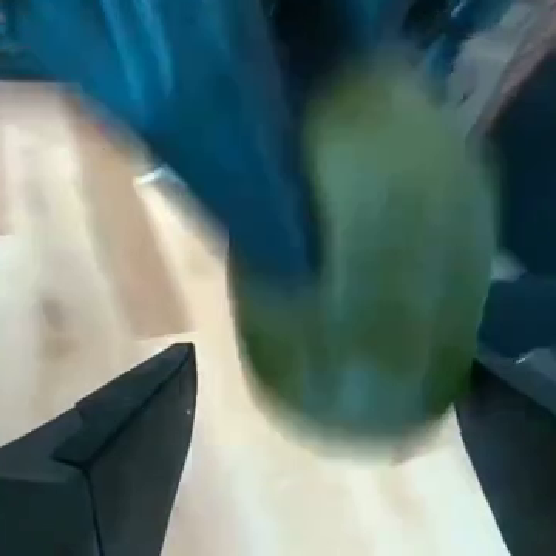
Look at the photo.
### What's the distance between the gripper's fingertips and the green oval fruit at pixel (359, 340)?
~3.1 centimetres

